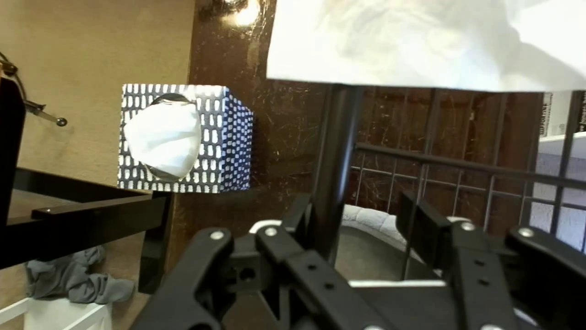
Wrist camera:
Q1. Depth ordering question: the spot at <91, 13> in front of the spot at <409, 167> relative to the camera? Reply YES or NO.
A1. NO

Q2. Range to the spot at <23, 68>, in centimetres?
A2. 136.1 cm

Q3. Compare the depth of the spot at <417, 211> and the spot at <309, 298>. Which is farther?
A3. the spot at <417, 211>

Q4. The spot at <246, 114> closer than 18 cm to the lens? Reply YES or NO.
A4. NO

